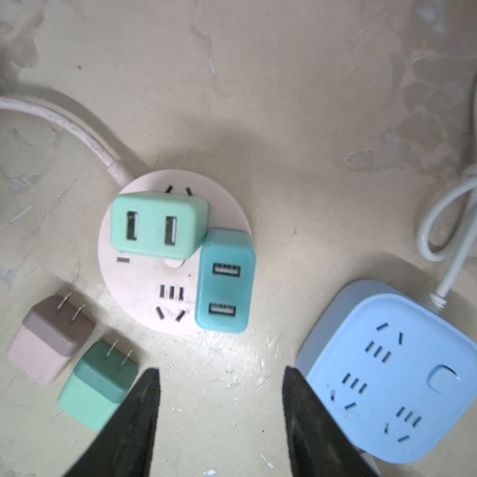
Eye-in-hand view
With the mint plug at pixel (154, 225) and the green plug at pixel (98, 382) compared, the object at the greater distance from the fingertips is the green plug.
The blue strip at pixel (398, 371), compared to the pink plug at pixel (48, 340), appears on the right side in the image.
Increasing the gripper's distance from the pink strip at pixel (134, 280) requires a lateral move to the right.
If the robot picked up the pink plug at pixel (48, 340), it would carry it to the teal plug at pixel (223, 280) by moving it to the right in the frame.
